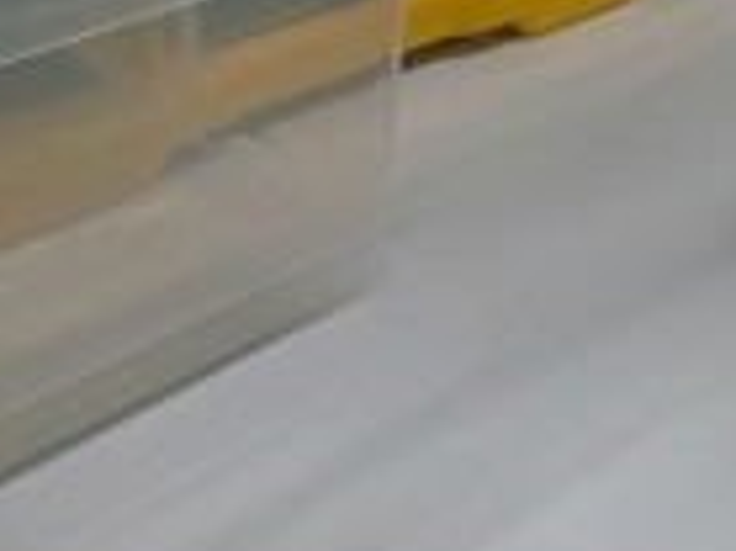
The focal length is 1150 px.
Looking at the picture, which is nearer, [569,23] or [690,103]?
[690,103]

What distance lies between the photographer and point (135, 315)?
0.203m

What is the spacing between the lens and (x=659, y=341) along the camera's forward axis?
249 millimetres

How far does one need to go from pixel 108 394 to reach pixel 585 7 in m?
0.220

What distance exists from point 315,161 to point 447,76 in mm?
136

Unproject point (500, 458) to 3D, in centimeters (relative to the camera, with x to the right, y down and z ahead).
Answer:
(2.4, 3.5, 21.9)

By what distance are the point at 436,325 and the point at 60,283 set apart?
0.298 feet

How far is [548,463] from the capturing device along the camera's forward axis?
21.8 cm

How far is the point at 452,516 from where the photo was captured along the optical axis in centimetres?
20.6

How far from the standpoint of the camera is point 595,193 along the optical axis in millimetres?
295

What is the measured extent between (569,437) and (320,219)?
0.209ft

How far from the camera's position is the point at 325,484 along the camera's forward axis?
21.0 cm

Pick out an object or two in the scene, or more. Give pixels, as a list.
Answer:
- clear drawer (23,98)

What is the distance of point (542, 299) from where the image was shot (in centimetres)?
25.9

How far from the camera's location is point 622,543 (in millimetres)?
204

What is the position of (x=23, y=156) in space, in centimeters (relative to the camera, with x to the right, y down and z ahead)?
(-5.1, -1.8, 16.8)

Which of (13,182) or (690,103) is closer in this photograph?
(13,182)
